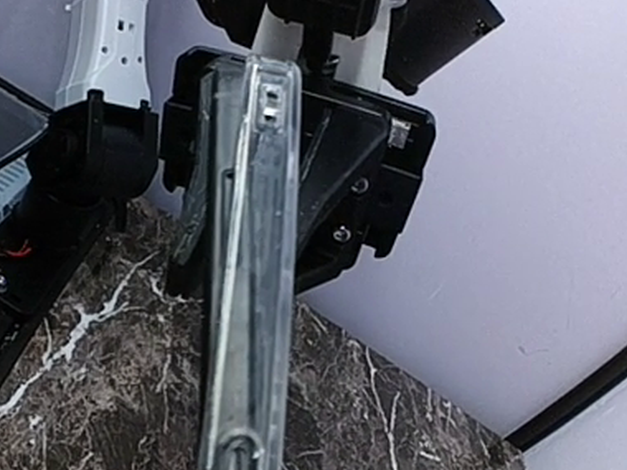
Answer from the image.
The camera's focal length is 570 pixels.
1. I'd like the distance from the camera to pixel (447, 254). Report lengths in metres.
0.716
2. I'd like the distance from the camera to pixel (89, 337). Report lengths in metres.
0.425
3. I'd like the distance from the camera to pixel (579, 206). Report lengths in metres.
0.684
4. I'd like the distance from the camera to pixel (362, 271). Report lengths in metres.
0.725
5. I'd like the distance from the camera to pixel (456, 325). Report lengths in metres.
0.769
